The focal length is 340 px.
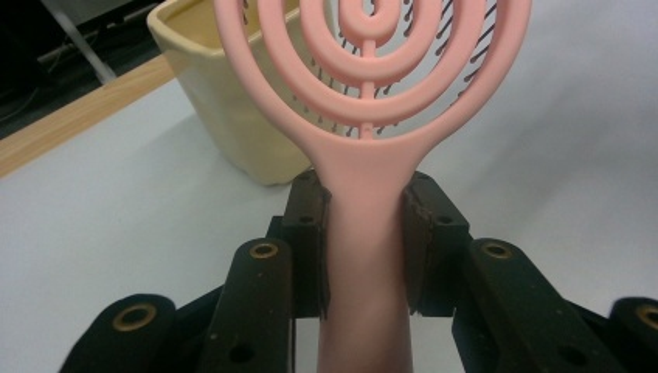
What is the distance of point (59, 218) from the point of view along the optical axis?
25.5 centimetres

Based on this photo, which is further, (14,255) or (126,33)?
(126,33)

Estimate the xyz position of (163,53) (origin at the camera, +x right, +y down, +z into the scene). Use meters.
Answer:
(-0.095, -0.076, 0.191)

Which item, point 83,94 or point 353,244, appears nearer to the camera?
point 353,244

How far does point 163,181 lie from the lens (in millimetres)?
264

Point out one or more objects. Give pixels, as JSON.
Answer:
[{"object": "pink plastic ring-patterned hairbrush", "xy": [365, 117]}]

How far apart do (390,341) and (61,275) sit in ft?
0.803

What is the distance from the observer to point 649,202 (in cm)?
20.4

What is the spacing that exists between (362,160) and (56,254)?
0.261 metres

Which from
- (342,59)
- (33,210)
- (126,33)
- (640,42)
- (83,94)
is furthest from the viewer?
(126,33)

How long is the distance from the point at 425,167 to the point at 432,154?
1.2 cm

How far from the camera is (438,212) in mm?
69

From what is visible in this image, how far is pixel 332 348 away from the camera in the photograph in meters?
0.084

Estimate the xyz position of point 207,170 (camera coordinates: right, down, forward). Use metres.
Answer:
(-0.096, -0.013, 0.265)

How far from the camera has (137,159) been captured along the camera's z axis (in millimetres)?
282

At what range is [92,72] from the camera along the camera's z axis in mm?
1507

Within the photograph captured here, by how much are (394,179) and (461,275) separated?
0.082 ft

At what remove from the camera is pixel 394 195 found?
0.079 metres
